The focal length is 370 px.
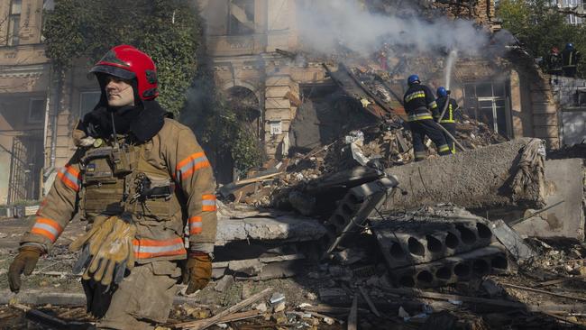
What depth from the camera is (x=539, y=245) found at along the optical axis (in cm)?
514

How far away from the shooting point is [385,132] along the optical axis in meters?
10.5

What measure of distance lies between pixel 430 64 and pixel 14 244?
13156 mm

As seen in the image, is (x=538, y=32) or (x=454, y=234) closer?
(x=454, y=234)

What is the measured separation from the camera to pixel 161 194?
1958mm

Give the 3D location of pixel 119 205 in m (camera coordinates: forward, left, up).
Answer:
(1.96, 0.93, -0.21)

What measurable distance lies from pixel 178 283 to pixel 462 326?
1942 mm

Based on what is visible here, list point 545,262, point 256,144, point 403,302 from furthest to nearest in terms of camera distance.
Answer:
point 256,144
point 545,262
point 403,302

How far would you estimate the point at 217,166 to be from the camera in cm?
1409

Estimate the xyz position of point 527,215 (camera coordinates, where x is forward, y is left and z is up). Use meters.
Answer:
(5.22, -3.34, -0.71)

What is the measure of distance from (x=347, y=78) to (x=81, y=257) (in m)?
11.7

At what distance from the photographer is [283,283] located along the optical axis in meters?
4.31

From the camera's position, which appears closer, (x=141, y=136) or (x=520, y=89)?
(x=141, y=136)

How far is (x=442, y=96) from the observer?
7387mm

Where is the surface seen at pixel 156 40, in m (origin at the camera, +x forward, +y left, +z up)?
(13.23, 4.93, 4.50)

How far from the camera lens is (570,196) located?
5.12m

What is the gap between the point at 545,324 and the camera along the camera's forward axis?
310 cm

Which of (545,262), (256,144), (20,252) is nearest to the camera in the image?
(20,252)

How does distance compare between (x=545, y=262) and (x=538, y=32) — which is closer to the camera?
(x=545, y=262)

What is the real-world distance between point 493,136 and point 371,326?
10.4m

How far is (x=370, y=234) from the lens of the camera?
15.6 ft

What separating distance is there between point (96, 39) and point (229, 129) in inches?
232

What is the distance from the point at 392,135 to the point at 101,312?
9.32 meters
